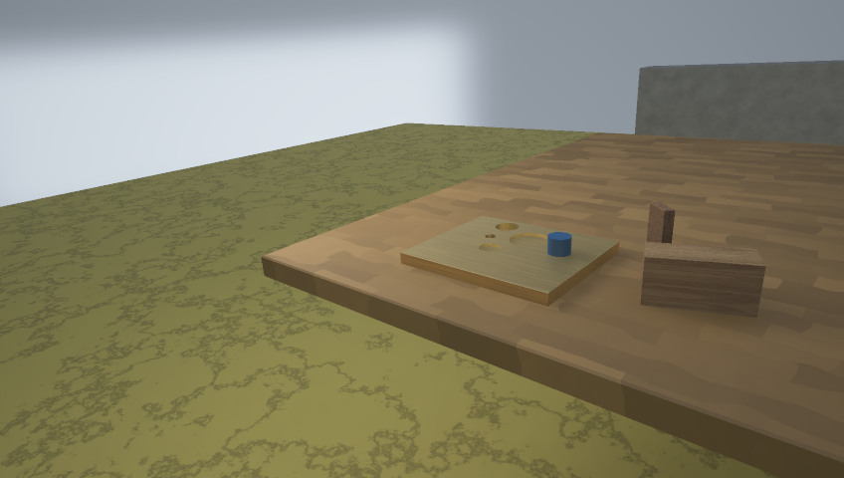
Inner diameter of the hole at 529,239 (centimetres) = 4.8
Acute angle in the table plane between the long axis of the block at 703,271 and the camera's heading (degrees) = 67
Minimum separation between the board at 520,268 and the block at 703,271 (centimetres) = 5.3
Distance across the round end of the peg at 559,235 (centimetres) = 2.6
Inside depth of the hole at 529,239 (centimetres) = 0.4
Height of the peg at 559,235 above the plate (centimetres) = 2.0
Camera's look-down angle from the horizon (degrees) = 20
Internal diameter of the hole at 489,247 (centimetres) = 2.5
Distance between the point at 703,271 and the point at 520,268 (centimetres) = 16.8
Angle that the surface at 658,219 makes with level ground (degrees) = 90
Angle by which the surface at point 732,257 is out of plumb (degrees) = 90
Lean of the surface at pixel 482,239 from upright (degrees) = 87
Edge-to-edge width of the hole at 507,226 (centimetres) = 3.0
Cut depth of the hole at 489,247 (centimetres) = 0.3
